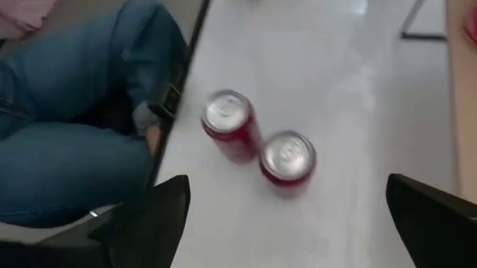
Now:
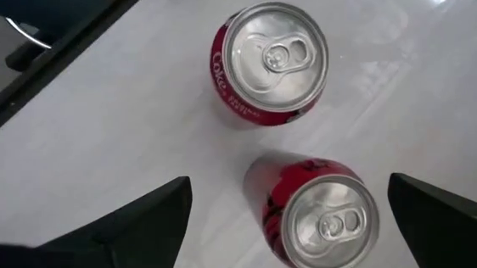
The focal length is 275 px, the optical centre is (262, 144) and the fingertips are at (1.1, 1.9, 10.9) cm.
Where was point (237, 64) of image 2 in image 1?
[213, 123]
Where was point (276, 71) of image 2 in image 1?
[229, 115]
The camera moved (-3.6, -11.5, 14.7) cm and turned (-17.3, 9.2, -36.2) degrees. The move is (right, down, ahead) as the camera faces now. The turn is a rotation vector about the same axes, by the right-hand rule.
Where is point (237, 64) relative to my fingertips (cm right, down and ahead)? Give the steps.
In image 1: (213, 123)
Lens distortion: small
Without the rotation = (213, 123) rotated by (17.3, -9.2, 36.2) degrees = (215, -6)
Shift in y = -6 − 64 = -70 px
Pixels from centre = -6 − 144 = -150 px
Depth = (focal length × move down − pixels from centre × move ahead) ÷ shift = (275 × (-11.5) − (-150) × 14.7) ÷ (-70) = (-3162.5 − (-2205)) ÷ (-70) = -957.5 ÷ (-70) = 13.7 cm
Right of the camera = (x − centre x) × depth ÷ focal length = (237 − 262) × 13.7 ÷ 275 = -1.2 cm
Down from the camera = (y − centre y) × depth ÷ focal length = (64 − 144) × 13.7 ÷ 275 = -4.0 cm
Offset = (right, down, depth) − fingertips = (-1.2, -4.0, 13.7) − (1.1, 1.9, 10.9) = (-2.3, -5.9, 2.8) cm
If I closed now, would that point be between the fingertips? no
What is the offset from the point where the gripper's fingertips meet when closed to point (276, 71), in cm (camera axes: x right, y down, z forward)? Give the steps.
In image 1: (229, 115)
Lens distortion: small
Without the rotation = (229, 115) rotated by (17.3, -9.2, 36.2) degrees = (235, -2)
Shift in y = -2 − 71 = -73 px
Pixels from centre = -2 − 144 = -146 px
Depth = (focal length × move down − pixels from centre × move ahead) ÷ shift = (275 × (-11.5) − (-146) × 14.7) ÷ (-73) = (-3162.5 − (-2146.2)) ÷ (-73) = -1016.3 ÷ (-73) = 13.9 cm
Right of the camera = (x − centre x) × depth ÷ focal length = (276 − 262) × 13.9 ÷ 275 = 0.7 cm
Down from the camera = (y − centre y) × depth ÷ focal length = (71 − 144) × 13.9 ÷ 275 = -3.7 cm
Offset = (right, down, depth) − fingertips = (0.7, -3.7, 13.9) − (1.1, 1.9, 10.9) = (-0.4, -5.6, 3.0) cm
If I closed now, would that point be between the fingertips? no
